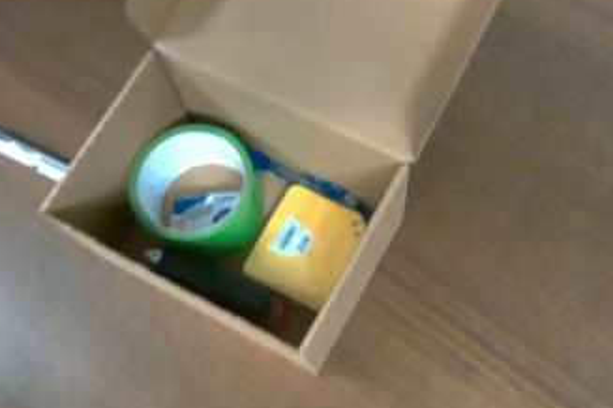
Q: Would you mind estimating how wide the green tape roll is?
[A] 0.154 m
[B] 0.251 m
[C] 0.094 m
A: C
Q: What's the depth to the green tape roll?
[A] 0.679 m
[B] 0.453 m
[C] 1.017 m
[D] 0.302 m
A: B
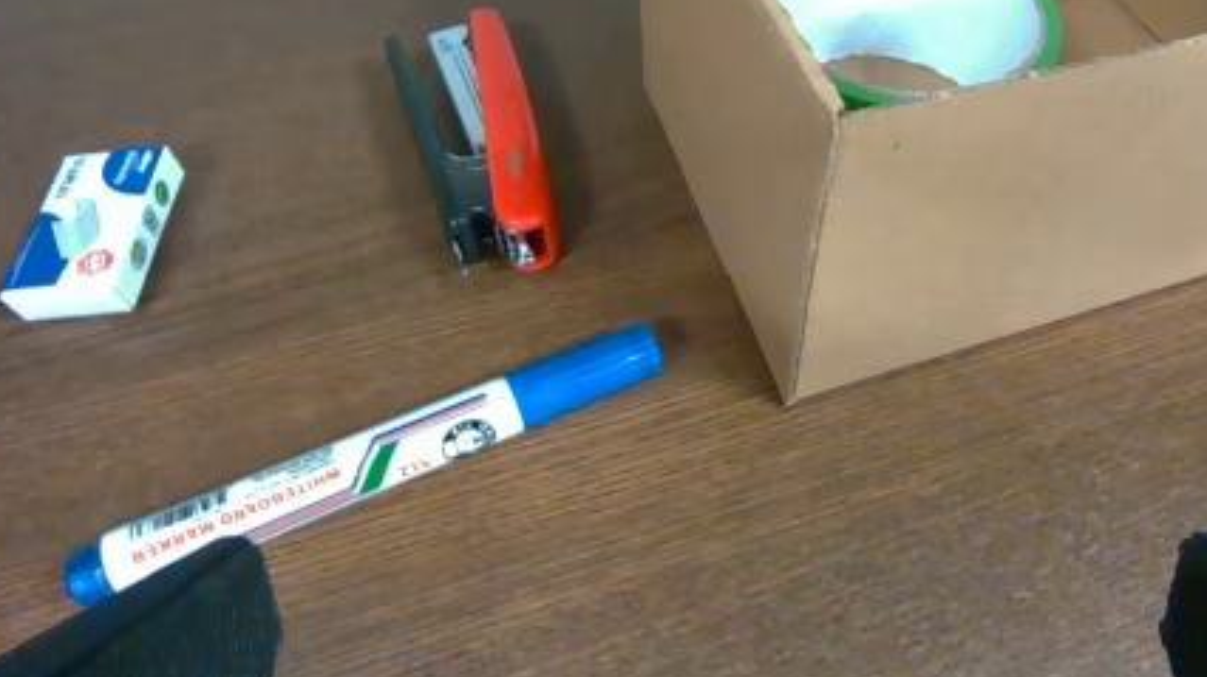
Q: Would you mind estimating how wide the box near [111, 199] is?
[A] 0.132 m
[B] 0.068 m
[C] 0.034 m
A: C
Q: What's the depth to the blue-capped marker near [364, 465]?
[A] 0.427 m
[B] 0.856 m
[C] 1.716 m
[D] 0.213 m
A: D
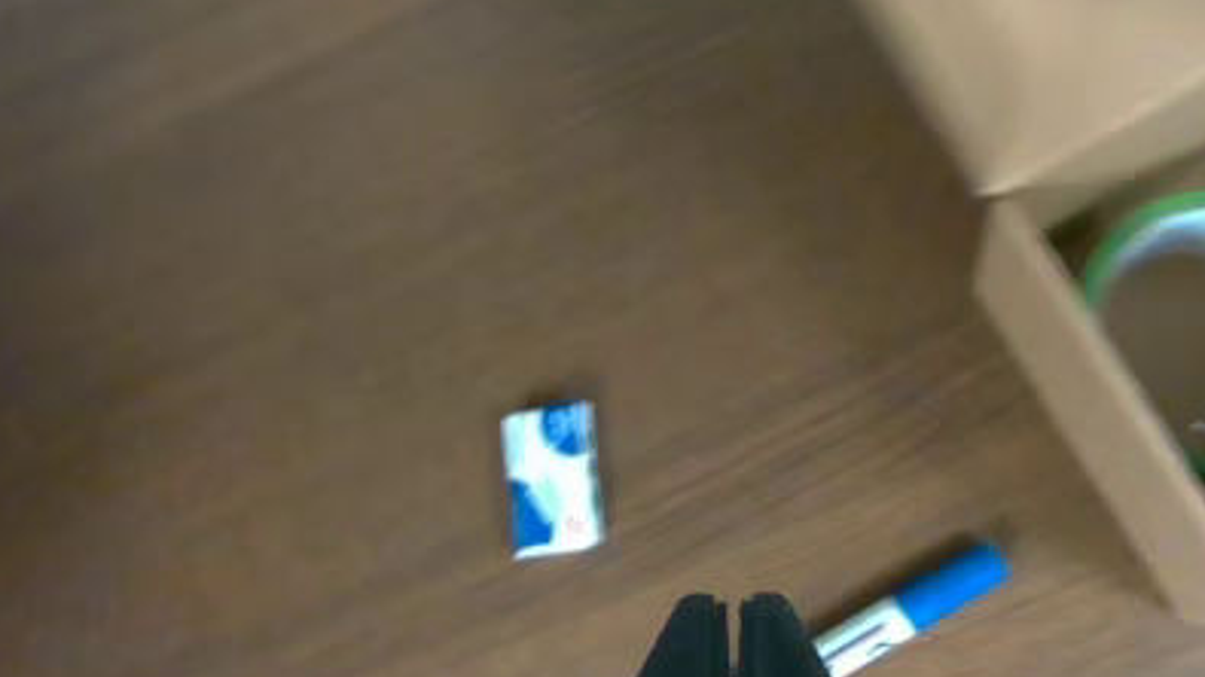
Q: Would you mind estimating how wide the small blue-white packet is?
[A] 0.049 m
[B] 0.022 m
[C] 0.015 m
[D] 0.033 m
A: D
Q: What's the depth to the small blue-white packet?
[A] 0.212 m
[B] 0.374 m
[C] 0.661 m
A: B
